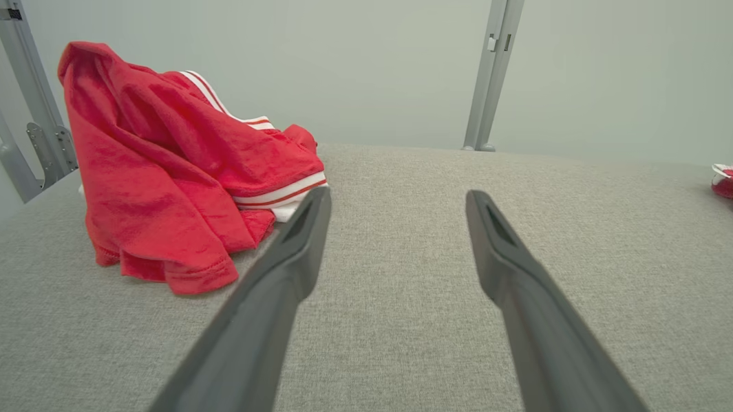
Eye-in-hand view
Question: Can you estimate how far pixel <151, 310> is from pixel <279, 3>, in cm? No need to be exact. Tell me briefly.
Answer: The Euclidean distance from pixel <279, 3> to pixel <151, 310> measures 60 centimetres.

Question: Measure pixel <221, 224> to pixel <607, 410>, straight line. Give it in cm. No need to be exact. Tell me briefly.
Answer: Between pixel <221, 224> and pixel <607, 410>, the distance is 25 centimetres.

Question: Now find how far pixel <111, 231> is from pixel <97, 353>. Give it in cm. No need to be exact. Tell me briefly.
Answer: Going straight from pixel <97, 353> to pixel <111, 231> covers 8 centimetres.

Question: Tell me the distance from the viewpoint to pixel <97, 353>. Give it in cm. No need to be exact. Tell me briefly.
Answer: Pixel <97, 353> lies at roughly 21 centimetres from the camera.

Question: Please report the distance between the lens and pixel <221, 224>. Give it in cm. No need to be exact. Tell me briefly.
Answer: The estimated depth of pixel <221, 224> from the camera is 26 centimetres.

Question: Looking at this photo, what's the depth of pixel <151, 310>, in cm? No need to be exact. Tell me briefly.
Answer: The depth of pixel <151, 310> is 24 centimetres.

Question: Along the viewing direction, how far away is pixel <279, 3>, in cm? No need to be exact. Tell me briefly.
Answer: Measured from the camera, pixel <279, 3> is 62 centimetres away.

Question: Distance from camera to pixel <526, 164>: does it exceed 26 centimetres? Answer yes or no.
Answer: yes

